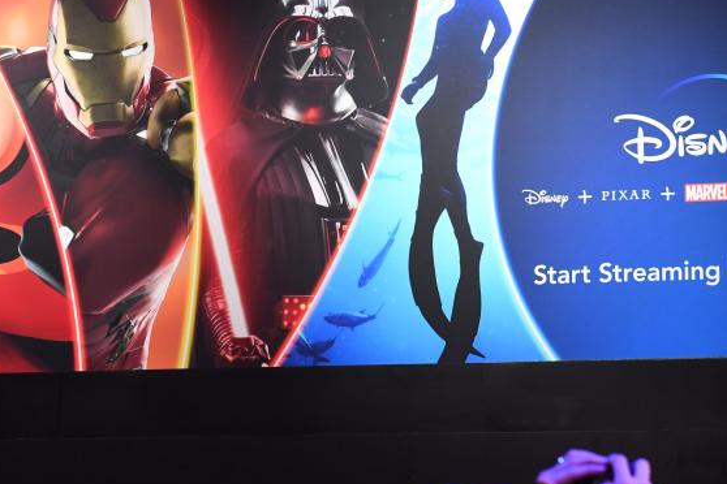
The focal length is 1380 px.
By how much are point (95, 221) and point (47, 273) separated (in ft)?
1.02

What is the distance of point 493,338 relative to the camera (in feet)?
18.6

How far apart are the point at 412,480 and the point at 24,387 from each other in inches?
66.2

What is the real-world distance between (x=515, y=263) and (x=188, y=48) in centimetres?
171

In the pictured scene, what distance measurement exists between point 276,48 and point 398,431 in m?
1.75

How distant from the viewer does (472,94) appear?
5797mm

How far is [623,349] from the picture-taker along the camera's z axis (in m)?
5.59

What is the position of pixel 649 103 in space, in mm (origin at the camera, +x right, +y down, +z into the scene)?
(1184, -574, 5742)

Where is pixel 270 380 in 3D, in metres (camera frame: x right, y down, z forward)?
(-0.38, 0.57, 5.64)

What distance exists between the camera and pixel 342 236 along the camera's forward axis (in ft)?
19.1

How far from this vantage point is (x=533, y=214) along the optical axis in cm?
573

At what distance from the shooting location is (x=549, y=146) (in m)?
5.76

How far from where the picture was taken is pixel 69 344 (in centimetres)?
594

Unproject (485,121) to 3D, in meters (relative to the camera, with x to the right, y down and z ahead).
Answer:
(0.51, -0.50, 5.79)

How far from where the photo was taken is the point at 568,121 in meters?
5.77

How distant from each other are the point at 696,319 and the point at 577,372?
55 cm

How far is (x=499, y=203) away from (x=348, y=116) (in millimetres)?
746

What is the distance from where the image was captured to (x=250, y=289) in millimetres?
5858
